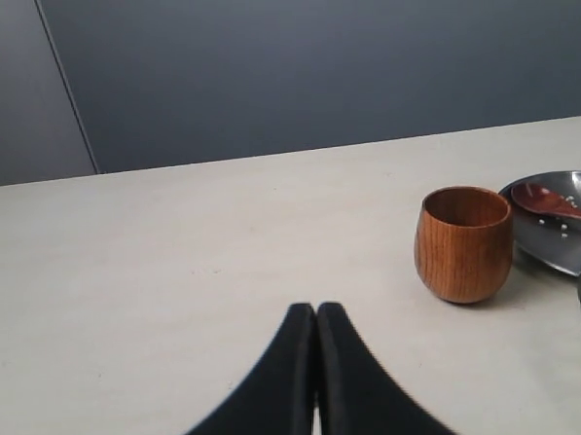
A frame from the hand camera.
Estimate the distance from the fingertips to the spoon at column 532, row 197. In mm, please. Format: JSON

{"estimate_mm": 436}

